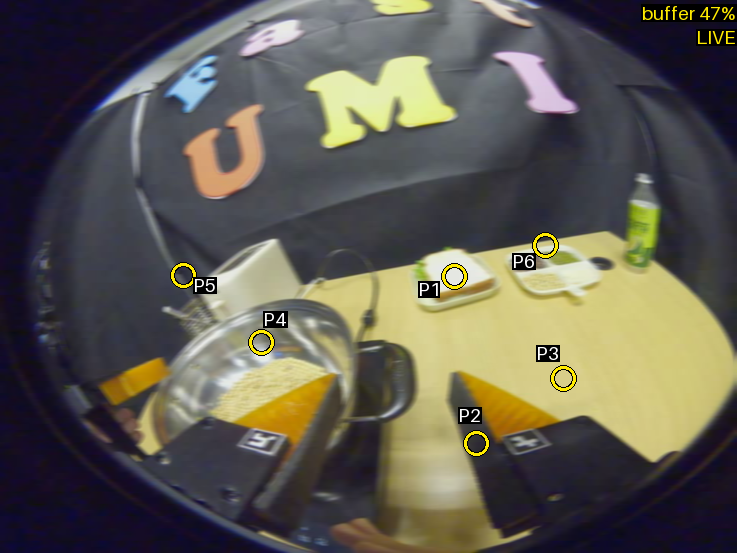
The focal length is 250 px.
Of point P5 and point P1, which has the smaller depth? Point P1.
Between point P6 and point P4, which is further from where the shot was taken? Point P6.
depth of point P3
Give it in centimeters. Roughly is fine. 19 cm.
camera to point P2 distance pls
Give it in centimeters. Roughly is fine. 8 cm.
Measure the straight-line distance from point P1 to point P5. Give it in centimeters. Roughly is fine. 87 cm.
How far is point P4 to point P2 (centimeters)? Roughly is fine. 30 cm.
